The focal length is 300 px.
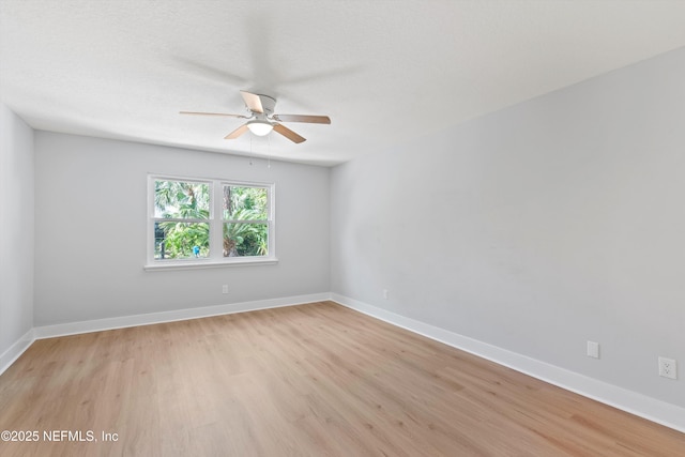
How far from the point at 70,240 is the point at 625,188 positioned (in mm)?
5632

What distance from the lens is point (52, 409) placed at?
2141mm

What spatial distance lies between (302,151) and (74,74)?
2.65 meters

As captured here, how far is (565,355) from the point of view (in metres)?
2.48

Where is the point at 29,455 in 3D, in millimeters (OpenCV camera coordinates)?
(-1767, 1281, 1699)

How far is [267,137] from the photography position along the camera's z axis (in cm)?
383

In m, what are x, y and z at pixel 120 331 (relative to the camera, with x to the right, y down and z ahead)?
(-2.80, 1.30, 3.80)

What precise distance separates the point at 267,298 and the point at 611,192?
4501mm

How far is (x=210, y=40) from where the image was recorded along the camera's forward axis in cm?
187

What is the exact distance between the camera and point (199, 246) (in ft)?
15.1

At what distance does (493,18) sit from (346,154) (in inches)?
123

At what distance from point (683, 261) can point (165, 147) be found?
17.8 ft

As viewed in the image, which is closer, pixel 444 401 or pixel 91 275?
pixel 444 401

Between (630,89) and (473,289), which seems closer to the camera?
(630,89)

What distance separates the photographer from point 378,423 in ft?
6.57

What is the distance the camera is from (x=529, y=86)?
248 centimetres

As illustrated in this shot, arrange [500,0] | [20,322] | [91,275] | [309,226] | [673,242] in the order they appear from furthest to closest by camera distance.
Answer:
[309,226], [91,275], [20,322], [673,242], [500,0]

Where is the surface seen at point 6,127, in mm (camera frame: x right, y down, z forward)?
(-3176, -952, 2850)

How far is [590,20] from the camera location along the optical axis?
1.70 metres

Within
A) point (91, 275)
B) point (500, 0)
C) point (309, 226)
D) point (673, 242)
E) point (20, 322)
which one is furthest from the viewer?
point (309, 226)

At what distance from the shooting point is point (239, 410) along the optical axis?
7.02ft

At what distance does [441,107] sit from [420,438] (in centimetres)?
273

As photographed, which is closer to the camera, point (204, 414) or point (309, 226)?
point (204, 414)
